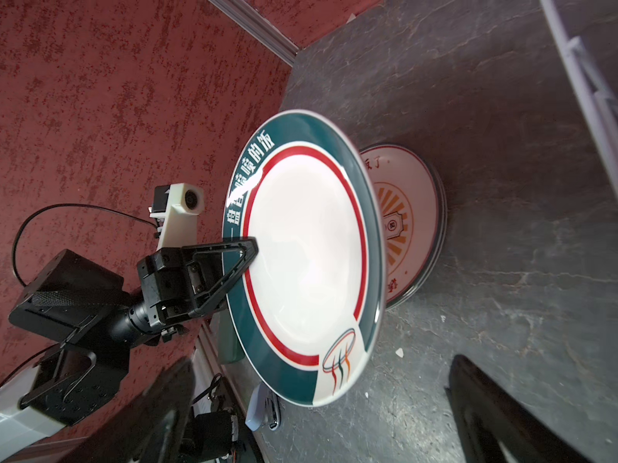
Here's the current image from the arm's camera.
Of the surface at (489,51) and the surface at (256,32), the one nearer the lens is the surface at (489,51).
The camera is separated from the surface at (11,115) by 47.0 cm.
The camera is separated from the surface at (215,176) by 67.9 cm.
